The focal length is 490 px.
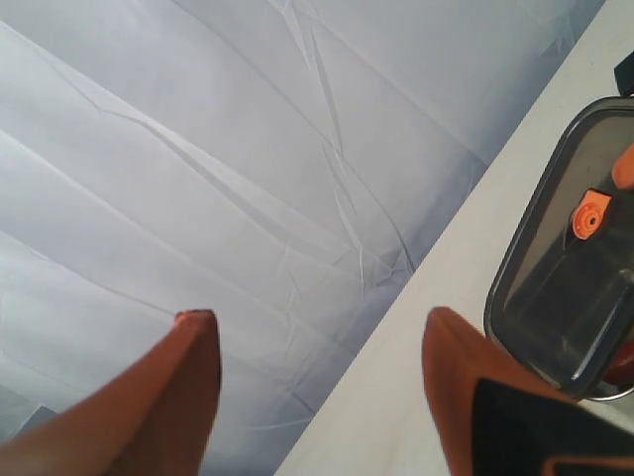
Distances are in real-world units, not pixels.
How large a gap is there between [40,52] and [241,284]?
421 millimetres

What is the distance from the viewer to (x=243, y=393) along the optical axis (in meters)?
0.781

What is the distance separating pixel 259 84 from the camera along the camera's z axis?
0.732m

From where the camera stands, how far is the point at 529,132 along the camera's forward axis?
749 millimetres

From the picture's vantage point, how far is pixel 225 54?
0.714 meters

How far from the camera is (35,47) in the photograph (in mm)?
650

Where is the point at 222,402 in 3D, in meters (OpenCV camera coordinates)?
(-0.148, 0.295, 0.775)

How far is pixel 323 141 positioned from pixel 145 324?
38.6cm

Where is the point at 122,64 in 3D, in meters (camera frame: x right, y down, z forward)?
(-0.268, -0.208, 0.681)

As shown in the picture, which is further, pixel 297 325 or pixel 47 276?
pixel 297 325

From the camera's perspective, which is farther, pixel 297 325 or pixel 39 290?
pixel 297 325

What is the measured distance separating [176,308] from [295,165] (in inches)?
11.14

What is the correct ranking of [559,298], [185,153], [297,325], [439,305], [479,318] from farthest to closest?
[297,325]
[185,153]
[439,305]
[479,318]
[559,298]

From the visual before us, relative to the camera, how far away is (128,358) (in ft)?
2.390

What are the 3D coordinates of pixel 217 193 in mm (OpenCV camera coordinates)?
(-148, -32, 734)

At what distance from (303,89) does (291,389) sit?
479mm

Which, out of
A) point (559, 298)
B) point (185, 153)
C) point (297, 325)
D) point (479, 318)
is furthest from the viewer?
point (297, 325)

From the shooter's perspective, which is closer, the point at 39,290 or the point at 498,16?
the point at 39,290

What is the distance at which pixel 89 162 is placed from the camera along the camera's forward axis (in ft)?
2.245

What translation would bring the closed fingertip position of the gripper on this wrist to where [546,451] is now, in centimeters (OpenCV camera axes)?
(2.8, -0.2, -5.7)

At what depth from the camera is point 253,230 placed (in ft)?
2.473

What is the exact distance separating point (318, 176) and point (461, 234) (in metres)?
0.234

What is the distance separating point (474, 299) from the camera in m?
0.600

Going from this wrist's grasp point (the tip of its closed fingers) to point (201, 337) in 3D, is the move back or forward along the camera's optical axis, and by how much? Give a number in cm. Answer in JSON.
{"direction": "back", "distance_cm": 1.8}

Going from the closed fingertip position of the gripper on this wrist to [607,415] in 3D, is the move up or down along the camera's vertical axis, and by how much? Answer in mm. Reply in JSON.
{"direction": "down", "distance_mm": 121}

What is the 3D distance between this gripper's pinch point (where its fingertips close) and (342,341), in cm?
71.4

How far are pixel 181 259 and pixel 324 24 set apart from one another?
1.360 ft
